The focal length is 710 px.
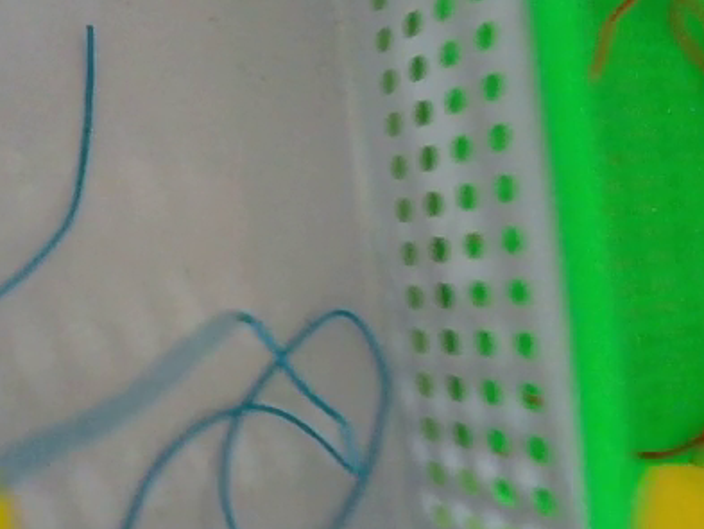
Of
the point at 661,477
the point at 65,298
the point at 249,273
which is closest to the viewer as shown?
the point at 661,477

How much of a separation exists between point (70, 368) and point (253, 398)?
58 millimetres

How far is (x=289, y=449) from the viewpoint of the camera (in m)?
0.233

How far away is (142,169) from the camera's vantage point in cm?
21.2

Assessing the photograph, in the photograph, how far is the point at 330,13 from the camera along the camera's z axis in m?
0.250

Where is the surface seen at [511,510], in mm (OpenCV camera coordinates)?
(46, 72, 210)

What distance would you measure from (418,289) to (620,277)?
0.414ft

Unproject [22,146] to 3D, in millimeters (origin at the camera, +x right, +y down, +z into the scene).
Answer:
(-94, -34, 195)

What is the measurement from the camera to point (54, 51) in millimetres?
200

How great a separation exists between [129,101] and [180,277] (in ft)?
0.184

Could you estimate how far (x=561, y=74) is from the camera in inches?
6.91

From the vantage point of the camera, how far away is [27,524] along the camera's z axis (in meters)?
0.191

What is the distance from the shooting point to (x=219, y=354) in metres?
0.222

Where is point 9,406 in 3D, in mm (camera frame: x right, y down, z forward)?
(-94, 39, 190)

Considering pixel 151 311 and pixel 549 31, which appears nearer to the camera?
pixel 549 31

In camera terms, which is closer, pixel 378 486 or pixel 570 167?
pixel 570 167

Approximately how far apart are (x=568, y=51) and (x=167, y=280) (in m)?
0.131

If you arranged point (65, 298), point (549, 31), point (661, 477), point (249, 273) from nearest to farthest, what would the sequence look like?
point (661, 477)
point (549, 31)
point (65, 298)
point (249, 273)

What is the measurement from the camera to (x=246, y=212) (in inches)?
9.03

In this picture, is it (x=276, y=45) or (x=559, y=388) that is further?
(x=276, y=45)

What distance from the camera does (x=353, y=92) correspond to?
25.0cm

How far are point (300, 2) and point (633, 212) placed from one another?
0.592ft

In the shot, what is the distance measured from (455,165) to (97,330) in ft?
0.385
